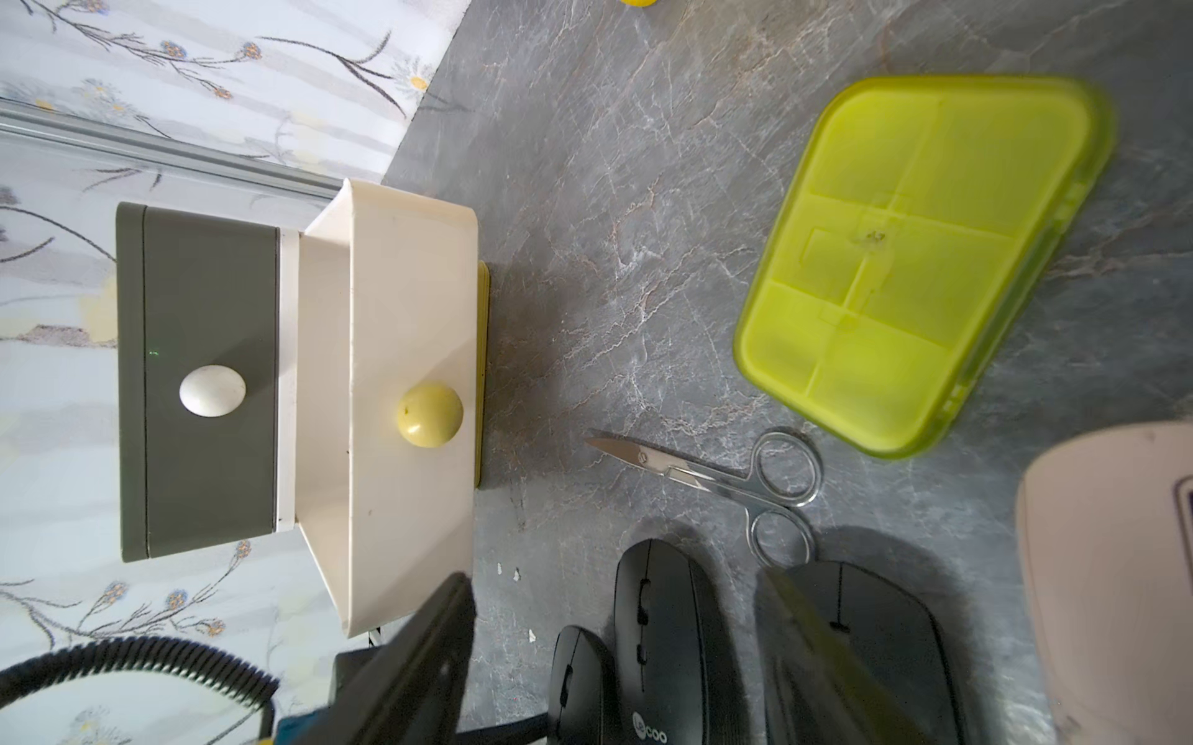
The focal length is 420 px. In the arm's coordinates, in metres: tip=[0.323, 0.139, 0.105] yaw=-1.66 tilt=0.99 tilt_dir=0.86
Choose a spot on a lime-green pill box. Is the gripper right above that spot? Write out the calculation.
Lime-green pill box: at (916, 257)
Going straight down, the gripper lands at: (809, 516)
Error right in the picture ~ 0.040 m
Error up in the picture ~ 0.078 m
Picture right, in the arm's axes = (cos(yaw), sin(yaw)) = (cos(-1.66), sin(-1.66)) = (-0.089, -0.996)
Picture up, in the arm's axes = (-sin(yaw), cos(yaw)) = (0.996, -0.089)
Move = error right * picture right + error up * picture up = 0.040 * (-0.089, -0.996) + 0.078 * (0.996, -0.089) = (0.074, -0.047) m
Goal = tip + move = (0.323, 0.139) + (0.074, -0.047) = (0.397, 0.092) m
Length of the move = sqrt(0.074**2 + (-0.047)**2) = 0.088 m
Lined up (within 0.02 m)? 0.088 >= 0.02, so no
